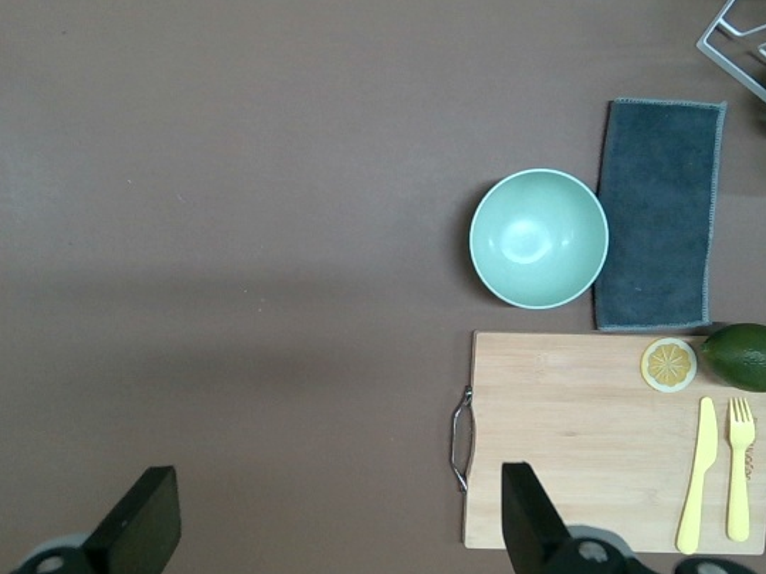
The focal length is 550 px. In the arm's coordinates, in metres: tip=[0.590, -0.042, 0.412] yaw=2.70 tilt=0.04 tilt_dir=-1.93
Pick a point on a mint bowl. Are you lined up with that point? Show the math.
Mint bowl: pixel (538, 240)
Going straight down, the gripper lands at: (365, 301)
Error right in the image ≈ 0.178 m
Error up in the image ≈ 0.062 m
Image right, in the arm's axes = (cos(yaw), sin(yaw)) = (cos(2.70), sin(2.70)) = (-0.904, 0.427)
Image up, in the arm's axes = (-sin(yaw), cos(yaw)) = (-0.427, -0.904)
Move = error right × image right + error up × image up = 0.178 × (-0.904, 0.427) + 0.062 × (-0.427, -0.904) = (-0.187, 0.020) m
Target = tip + move = (0.590, -0.042) + (-0.187, 0.020) = (0.403, -0.022) m
Length of the move = √((-0.187)² + 0.020²) = 0.188 m
Lined up (within 0.02 m)? 0.188 ≥ 0.02, so no
